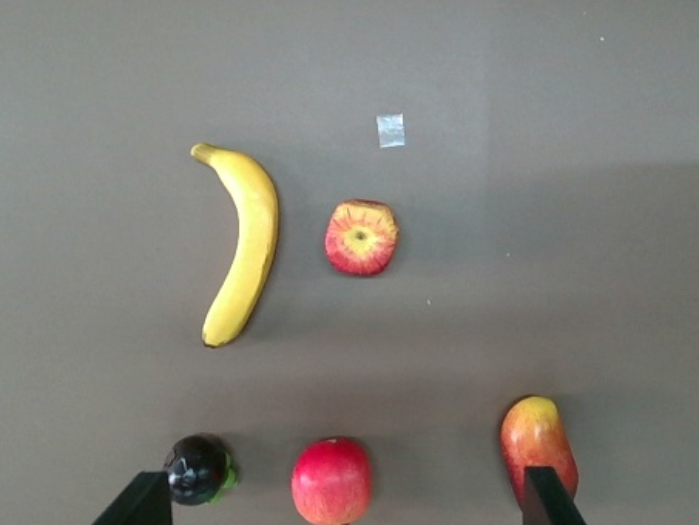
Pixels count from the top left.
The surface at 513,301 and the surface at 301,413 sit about 9.3 inches from each other.
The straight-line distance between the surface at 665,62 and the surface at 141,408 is 24.1 inches.
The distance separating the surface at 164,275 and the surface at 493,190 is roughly 13.0 inches.
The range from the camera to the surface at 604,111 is 21.7 inches.
